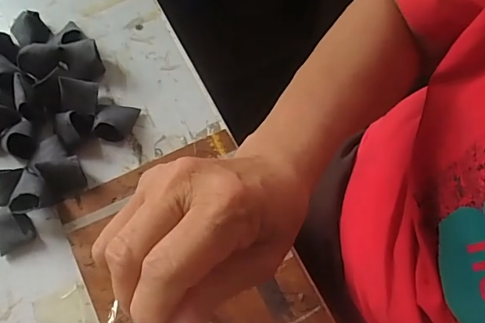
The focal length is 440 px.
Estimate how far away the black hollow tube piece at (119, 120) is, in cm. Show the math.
Edge pixels: (92, 123), (136, 123)
True span ≈ 4.3 cm
Span in pixels = 136 - 92 = 44 px
Distance from the camera = focal length * true span / span in pixels = 440 * 4.3 / 44 = 43.0 cm
